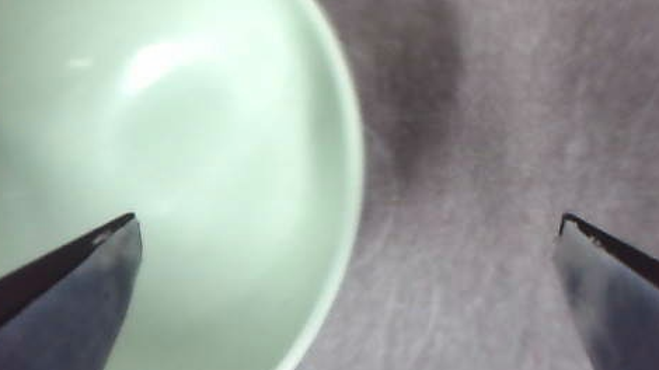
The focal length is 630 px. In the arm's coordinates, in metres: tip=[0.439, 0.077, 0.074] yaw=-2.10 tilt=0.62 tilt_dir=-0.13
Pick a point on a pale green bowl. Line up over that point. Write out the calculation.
Pale green bowl: pixel (122, 58)
Spot straight below the gripper: (399, 231)
Gap right in the image ≈ -0.084 m
Gap up in the image ≈ 0.052 m
Image right, in the arm's axes = (cos(yaw), sin(yaw)) = (cos(-2.10), sin(-2.10)) = (-0.505, -0.863)
Image up, in the arm's axes = (-sin(yaw), cos(yaw)) = (0.863, -0.505)
Move = gap right × image right + gap up × image up = -0.084 × (-0.505, -0.863) + 0.052 × (0.863, -0.505) = (0.087, 0.046) m
New position = tip + move = (0.439, 0.077) + (0.087, 0.046) = (0.526, 0.123) m
Length of the move = √(0.087² + 0.046²) = 0.098 m
Lined up before the move (within 0.02 m)? 0.098 ≥ 0.02, so no
